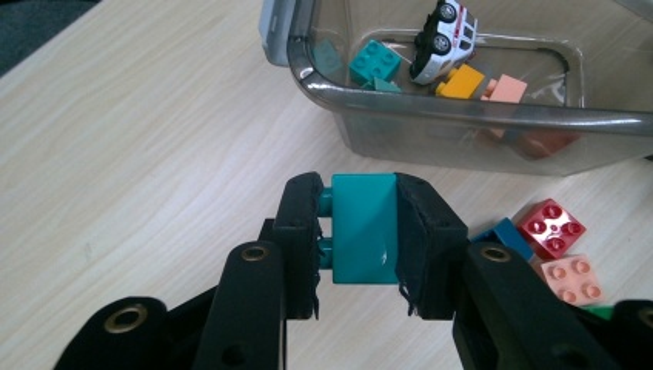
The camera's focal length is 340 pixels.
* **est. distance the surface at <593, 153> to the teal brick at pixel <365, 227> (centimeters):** 17.7
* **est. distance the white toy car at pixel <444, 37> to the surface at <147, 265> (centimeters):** 29.9
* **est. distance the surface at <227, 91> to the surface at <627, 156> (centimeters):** 30.1
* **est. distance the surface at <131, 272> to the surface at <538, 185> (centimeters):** 33.8
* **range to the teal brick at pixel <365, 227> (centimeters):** 9.6
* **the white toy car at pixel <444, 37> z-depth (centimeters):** 25.0
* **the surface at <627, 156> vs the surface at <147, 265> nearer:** surface at <627, 156>
